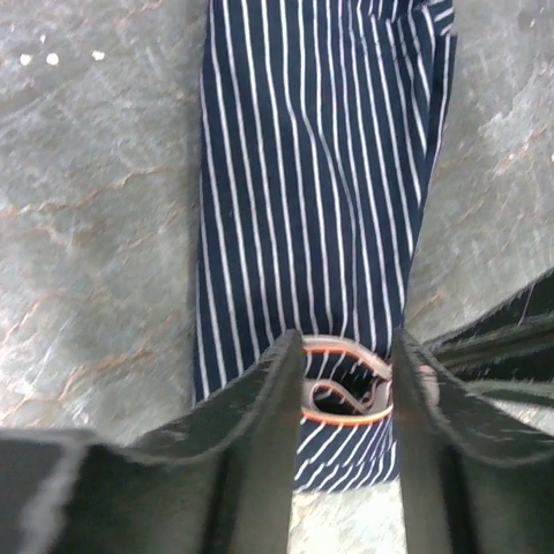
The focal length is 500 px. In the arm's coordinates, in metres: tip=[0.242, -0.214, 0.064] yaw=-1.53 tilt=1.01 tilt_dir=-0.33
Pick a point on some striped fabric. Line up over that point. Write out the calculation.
Striped fabric: at (326, 69)
Where the gripper would land: (276, 329)
Error right in the image ≈ 0.018 m
Error up in the image ≈ 0.106 m
Image right, in the arm's axes = (cos(yaw), sin(yaw)) = (cos(-1.53), sin(-1.53)) = (0.041, -0.999)
Image up, in the arm's axes = (-sin(yaw), cos(yaw)) = (0.999, 0.041)
Move = error right · image right + error up · image up = 0.018 · (0.041, -0.999) + 0.106 · (0.999, 0.041) = (0.107, -0.014) m
Goal = tip + move = (0.242, -0.214) + (0.107, -0.014) = (0.349, -0.228) m
Length of the move = √(0.107² + (-0.014)²) = 0.108 m
Already lined up (within 0.02 m)? 0.108 ≥ 0.02, so no
